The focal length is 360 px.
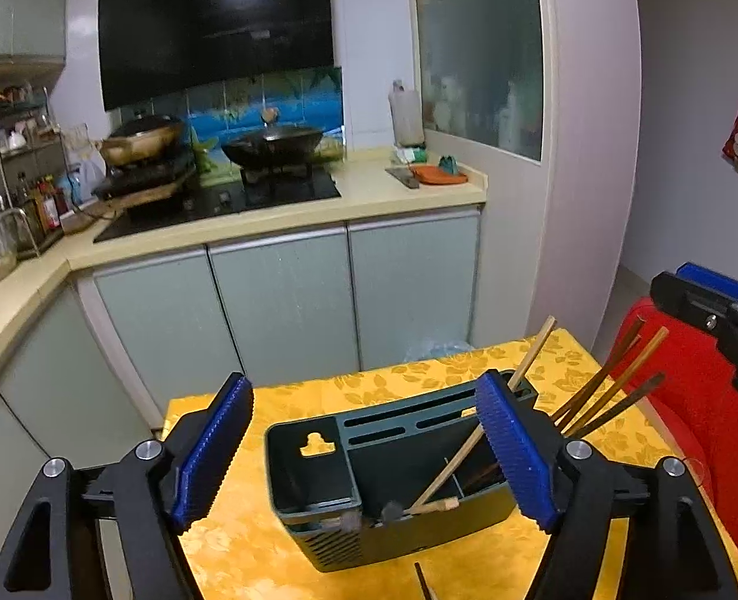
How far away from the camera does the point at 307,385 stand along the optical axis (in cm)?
50.6

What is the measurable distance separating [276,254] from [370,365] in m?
0.487

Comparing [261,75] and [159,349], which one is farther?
[261,75]

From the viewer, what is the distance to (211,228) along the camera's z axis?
0.819m

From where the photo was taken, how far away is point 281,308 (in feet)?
3.217

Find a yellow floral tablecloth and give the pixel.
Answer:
[274, 594]

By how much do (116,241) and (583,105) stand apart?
1.188 meters

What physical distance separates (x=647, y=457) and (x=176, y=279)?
1.049m

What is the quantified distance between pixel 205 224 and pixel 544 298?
2.845ft

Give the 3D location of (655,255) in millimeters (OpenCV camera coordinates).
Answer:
(1695, -242, 1636)

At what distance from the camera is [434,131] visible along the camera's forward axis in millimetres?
1195

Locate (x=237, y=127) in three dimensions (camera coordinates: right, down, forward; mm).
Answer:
(-493, -642, 1177)

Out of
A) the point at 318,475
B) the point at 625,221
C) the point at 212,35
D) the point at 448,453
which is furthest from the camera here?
the point at 212,35

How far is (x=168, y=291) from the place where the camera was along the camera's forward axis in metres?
0.871

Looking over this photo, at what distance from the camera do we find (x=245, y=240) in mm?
865

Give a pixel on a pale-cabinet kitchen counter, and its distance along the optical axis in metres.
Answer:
(403, 194), 0.933 metres

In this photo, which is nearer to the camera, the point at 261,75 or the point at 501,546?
the point at 501,546

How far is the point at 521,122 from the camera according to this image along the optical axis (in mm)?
712

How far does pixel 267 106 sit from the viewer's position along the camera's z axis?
116.6cm
